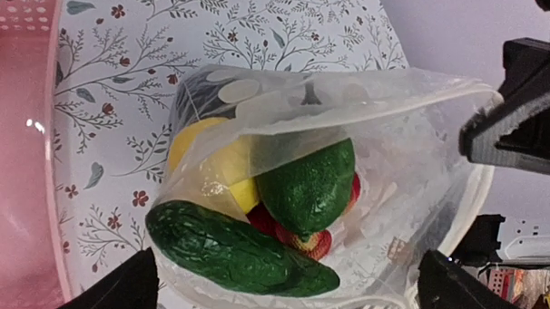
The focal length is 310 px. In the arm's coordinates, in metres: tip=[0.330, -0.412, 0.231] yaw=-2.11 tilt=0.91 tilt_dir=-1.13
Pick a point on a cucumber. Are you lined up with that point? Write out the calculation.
Cucumber: pixel (219, 246)
Where the gripper would land if lowered straight down: (232, 252)
Gap right in the picture ~ -0.006 m
Gap up in the picture ~ 0.002 m
Picture right, in the arm's axes = (cos(yaw), sin(yaw)) = (cos(-2.11), sin(-2.11)) = (-0.513, -0.858)
Picture up, in the arm's axes = (-sin(yaw), cos(yaw)) = (0.858, -0.513)
Move = gap right * picture right + gap up * picture up = -0.006 * (-0.513, -0.858) + 0.002 * (0.858, -0.513) = (0.005, 0.004) m
Target = tip + move = (0.330, -0.412) + (0.005, 0.004) = (0.335, -0.408) m
Distance to move = sqrt(0.005**2 + 0.004**2) = 0.006 m
Lined up (within 0.02 m)? 0.006 < 0.02, so yes
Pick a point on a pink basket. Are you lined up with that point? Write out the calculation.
Pink basket: pixel (23, 198)
Where the gripper would land if lowered straight down: (232, 252)
Gap right in the picture ~ -0.132 m
Gap up in the picture ~ 0.007 m
Picture right, in the arm's axes = (cos(yaw), sin(yaw)) = (cos(-2.11), sin(-2.11)) = (-0.513, -0.858)
Picture up, in the arm's axes = (-sin(yaw), cos(yaw)) = (0.858, -0.513)
Move = gap right * picture right + gap up * picture up = -0.132 * (-0.513, -0.858) + 0.007 * (0.858, -0.513) = (0.074, 0.110) m
Target = tip + move = (0.330, -0.412) + (0.074, 0.110) = (0.404, -0.302) m
Distance to move = sqrt(0.074**2 + 0.110**2) = 0.133 m
Lined up (within 0.02 m)? 0.133 >= 0.02, so no
